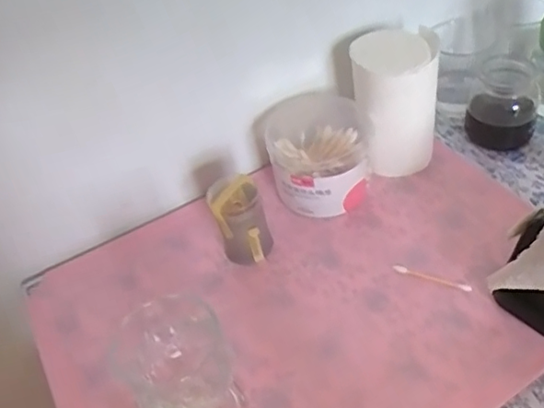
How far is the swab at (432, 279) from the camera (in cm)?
49.9
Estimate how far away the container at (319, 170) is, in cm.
57.1
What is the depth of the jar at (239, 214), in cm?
51.6
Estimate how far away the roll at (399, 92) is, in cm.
56.7
